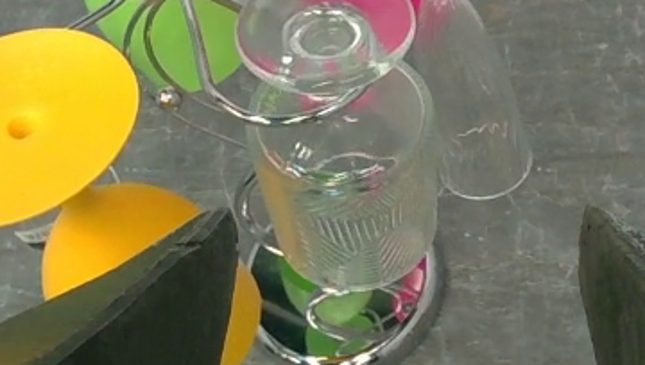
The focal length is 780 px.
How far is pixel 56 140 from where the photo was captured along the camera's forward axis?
24.8 cm

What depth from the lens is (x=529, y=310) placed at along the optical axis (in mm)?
525

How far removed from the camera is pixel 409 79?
0.250 meters

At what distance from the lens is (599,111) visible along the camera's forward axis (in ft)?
1.939

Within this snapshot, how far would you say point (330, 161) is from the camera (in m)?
0.256

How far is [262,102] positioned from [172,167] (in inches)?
17.02

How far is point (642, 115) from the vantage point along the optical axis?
1.902 feet

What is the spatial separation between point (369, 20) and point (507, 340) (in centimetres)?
33.7

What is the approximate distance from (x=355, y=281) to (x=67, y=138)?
4.79 inches

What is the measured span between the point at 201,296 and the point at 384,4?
0.143 metres

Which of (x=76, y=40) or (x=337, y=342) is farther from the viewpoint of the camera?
(x=337, y=342)

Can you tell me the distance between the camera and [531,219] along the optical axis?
1.834 ft

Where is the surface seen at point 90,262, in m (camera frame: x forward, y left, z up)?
(0.301, 0.085, -0.029)

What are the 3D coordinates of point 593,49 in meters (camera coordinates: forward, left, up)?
(0.624, -0.229, 0.112)

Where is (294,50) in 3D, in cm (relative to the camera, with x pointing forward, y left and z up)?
(24.4, 0.8, 4.2)

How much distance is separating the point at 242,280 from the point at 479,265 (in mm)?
242

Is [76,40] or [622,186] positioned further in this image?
[622,186]

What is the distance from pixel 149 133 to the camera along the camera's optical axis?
697 millimetres

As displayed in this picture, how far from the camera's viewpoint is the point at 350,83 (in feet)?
0.766
